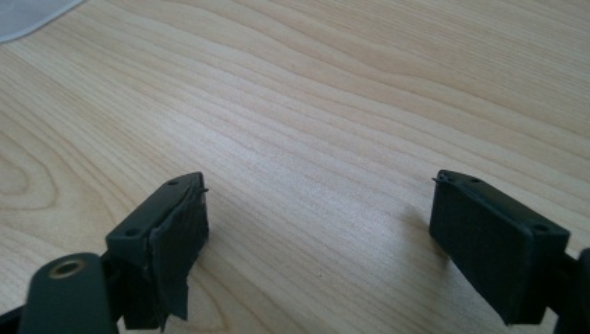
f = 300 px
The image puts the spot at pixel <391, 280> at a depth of 9.7 cm.
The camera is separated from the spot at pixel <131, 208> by 10.9 cm.
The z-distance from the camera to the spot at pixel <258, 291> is 9.6 cm.
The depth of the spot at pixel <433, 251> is 10.2 cm.
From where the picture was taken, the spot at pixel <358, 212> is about 10.8 cm away.
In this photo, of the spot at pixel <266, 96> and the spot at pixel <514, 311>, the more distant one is the spot at pixel <266, 96>.
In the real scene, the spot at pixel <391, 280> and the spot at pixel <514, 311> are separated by 3.9 cm, point to point.
